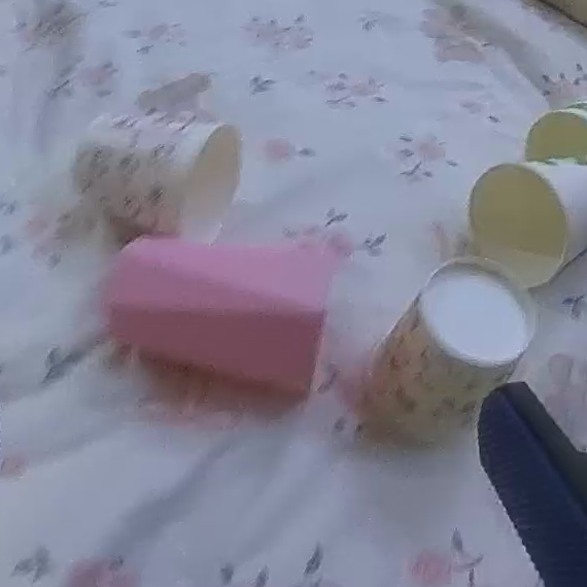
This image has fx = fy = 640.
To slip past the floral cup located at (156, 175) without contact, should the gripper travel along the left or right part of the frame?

right

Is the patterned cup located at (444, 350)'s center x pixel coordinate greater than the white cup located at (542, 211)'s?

no

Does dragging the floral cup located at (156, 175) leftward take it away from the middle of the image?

yes

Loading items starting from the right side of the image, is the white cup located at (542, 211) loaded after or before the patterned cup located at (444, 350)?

before

